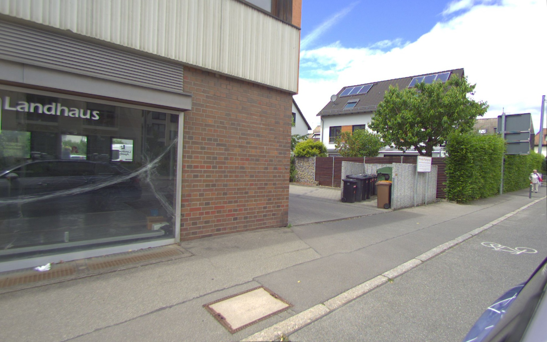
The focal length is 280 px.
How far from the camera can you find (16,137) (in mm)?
11625

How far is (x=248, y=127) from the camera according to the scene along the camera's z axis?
580 cm

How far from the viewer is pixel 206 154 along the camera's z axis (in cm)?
525

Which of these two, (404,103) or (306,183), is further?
(306,183)

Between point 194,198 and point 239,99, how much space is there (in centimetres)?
206

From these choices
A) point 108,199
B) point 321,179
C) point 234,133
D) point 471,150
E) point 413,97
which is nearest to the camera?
point 234,133

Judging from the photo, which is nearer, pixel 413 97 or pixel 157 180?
pixel 157 180

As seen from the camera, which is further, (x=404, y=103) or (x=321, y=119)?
(x=321, y=119)

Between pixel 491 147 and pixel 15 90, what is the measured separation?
56.3ft

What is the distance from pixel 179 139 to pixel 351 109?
85.7ft

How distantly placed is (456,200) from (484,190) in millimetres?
2823

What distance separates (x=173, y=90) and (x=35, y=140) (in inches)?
444

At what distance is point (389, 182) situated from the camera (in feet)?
32.7

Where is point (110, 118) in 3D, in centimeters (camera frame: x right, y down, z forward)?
(-768, -230, 1364)

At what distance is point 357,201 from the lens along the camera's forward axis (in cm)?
1146

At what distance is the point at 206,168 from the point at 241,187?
0.85 meters

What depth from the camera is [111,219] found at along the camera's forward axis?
6.21 metres

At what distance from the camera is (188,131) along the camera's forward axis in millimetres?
5009

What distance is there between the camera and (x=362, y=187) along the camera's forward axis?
458 inches

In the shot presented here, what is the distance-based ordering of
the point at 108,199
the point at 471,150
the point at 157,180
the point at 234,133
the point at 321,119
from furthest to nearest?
the point at 321,119, the point at 471,150, the point at 108,199, the point at 234,133, the point at 157,180

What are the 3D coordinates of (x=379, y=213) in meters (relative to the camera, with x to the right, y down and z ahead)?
(3.47, 1.38, 8.94)

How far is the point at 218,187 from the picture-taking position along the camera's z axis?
17.7 feet

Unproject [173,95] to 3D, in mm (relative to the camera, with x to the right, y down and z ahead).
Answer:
(-1513, -1086, 4453)
